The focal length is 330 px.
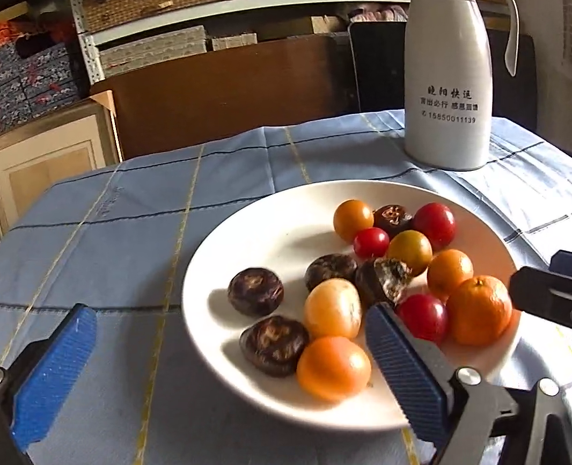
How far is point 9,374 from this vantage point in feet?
0.179

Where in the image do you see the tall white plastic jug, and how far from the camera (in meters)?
[447,76], 0.358 meters

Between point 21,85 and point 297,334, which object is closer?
point 297,334

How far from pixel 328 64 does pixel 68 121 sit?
96.3 cm

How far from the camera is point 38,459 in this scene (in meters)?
0.135

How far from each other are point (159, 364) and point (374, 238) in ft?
0.632

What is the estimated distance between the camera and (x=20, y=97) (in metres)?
0.940

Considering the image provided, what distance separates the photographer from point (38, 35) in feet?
3.047

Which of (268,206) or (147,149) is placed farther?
(147,149)

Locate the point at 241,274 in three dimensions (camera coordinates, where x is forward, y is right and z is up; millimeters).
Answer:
(242, -32, -31)

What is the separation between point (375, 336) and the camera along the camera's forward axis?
0.356 ft

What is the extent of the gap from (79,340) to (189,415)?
0.124 m

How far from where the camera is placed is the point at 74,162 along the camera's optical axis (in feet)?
3.247

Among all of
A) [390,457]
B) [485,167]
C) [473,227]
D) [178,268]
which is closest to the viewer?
[390,457]

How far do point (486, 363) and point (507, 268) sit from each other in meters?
0.089

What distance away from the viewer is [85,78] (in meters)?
0.995

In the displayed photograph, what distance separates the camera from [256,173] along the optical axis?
0.464 m

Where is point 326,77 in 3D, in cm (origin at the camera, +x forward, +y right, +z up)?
(110.3, 16.3, 55.7)
